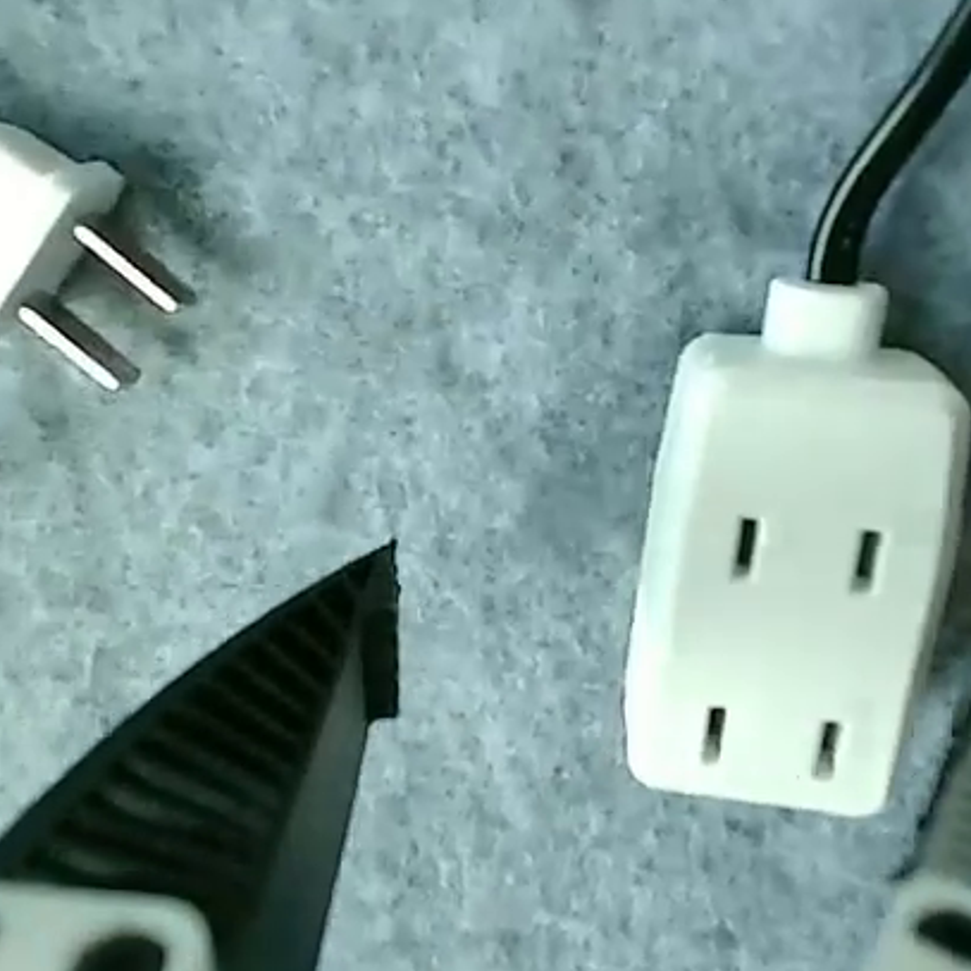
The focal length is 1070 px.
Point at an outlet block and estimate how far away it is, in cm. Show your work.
Pixel: (790, 552)
Edges: (761, 803), (840, 284)
Size in the image = sqrt((840 - 761)^2 + (803 - 284)^2) = 525 px
Actual size: about 5.5 cm
Distance from the camera = focal length * actual size / size in the image = 1070 * 5.5 / 525 = 11.2 cm
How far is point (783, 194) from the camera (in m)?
0.11
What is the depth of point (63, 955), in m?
0.07
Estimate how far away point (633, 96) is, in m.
0.11
